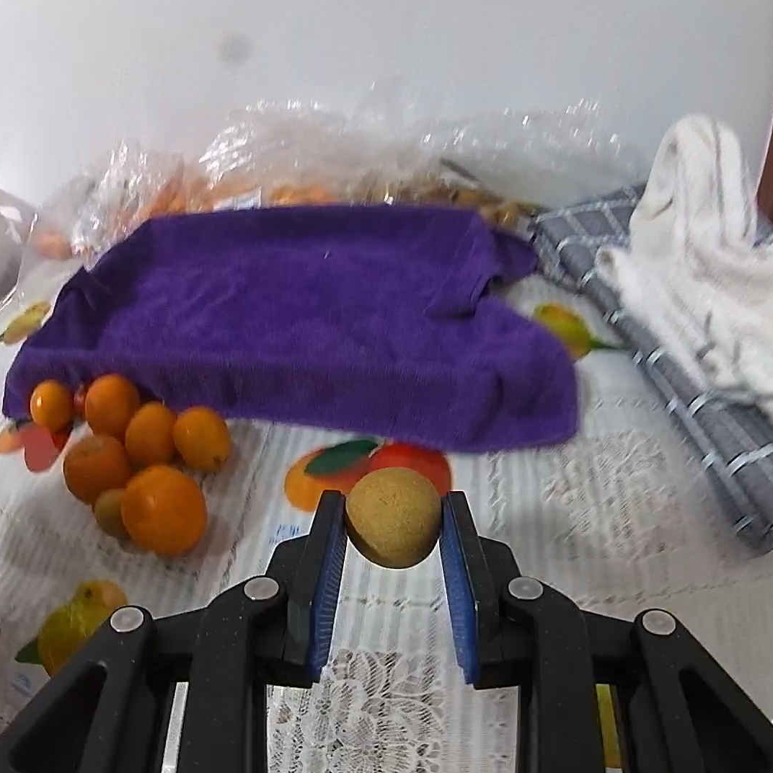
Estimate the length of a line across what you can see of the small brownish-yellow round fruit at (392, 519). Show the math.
Real span ~ 2.7 cm
Opposite edges: (387, 567), (398, 466)
Span in pixels = sqrt((398 - 387)**2 + (567 - 466)**2) = 102 px
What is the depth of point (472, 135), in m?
0.328
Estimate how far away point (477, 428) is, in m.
0.221
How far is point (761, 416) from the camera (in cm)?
19.8
